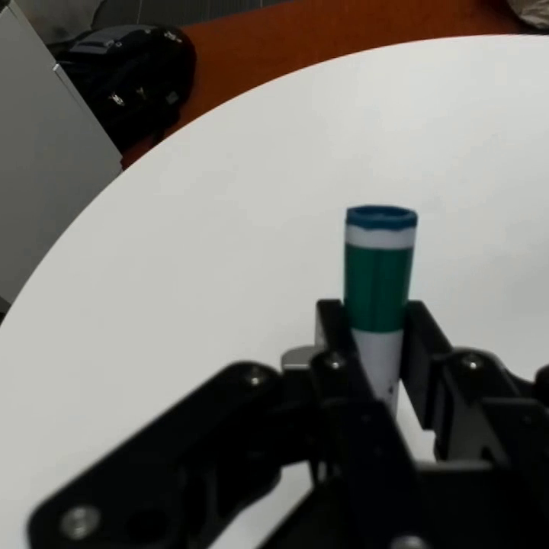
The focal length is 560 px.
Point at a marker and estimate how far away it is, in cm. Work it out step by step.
Location: (379, 277)
Edge pixels: (345, 307), (403, 313)
Size in the image = √((403 − 345)² + (313 − 307)²) = 58 px
True size ≈ 1.6 cm
Distance = focal length × true size / size in the image = 560 × 1.6 / 58 = 15.4 cm
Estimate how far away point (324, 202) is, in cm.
38.6
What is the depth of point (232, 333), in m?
0.352
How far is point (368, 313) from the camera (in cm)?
15.6
